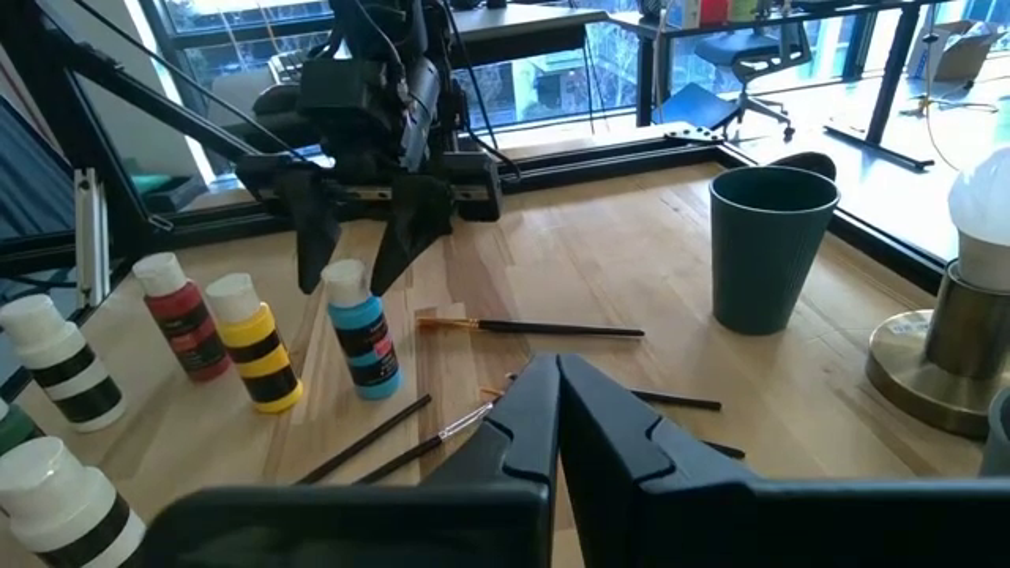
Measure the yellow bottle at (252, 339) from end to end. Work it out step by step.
Actual size ≈ 10.2 cm
Opposite edges: (223, 276), (285, 409)
Size in the image = √((285 - 223)² + (409 - 276)²) = 147 px
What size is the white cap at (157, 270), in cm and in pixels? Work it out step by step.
Actual size ≈ 3.0 cm
Opposite edges: (150, 256), (169, 294)
Size in the image = √((169 - 150)² + (294 - 256)²) = 42 px
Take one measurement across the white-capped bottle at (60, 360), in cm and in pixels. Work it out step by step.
Actual size ≈ 10.2 cm
Opposite edges: (17, 300), (107, 425)
Size in the image = √((107 - 17)² + (425 - 300)²) = 154 px
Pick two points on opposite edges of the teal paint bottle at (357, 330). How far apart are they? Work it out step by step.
Actual size ≈ 3.2 cm
Opposite edges: (338, 337), (386, 321)
Size in the image = √((386 - 338)² + (337 - 321)²) = 51 px
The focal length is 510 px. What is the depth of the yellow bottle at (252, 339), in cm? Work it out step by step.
Distance = focal length · actual size / size in the image = 510 · 10.2 / 147 = 35.4 cm
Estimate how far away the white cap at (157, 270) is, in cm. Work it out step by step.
Distance = focal length · actual size / size in the image = 510 · 3.0 / 42 = 36.4 cm
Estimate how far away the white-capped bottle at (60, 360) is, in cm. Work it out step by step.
Distance = focal length · actual size / size in the image = 510 · 10.2 / 154 = 33.8 cm
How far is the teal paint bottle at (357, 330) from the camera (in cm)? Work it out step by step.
Distance = focal length · actual size / size in the image = 510 · 3.2 / 51 = 32.0 cm
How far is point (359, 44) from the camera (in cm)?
34.1
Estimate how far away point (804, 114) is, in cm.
336.4
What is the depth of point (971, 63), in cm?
317.9
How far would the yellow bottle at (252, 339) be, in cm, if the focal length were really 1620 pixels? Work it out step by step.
Distance = focal length · actual size / size in the image = 1620 · 10.2 / 147 = 112.4 cm
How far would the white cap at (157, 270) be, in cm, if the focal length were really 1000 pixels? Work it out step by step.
Distance = focal length · actual size / size in the image = 1000 · 3.0 / 42 = 71.4 cm
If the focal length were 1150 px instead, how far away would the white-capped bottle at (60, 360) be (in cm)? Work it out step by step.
Distance = focal length · actual size / size in the image = 1150 · 10.2 / 154 = 76.2 cm
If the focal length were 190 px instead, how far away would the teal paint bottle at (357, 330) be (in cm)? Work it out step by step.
Distance = focal length · actual size / size in the image = 190 · 3.2 / 51 = 11.9 cm
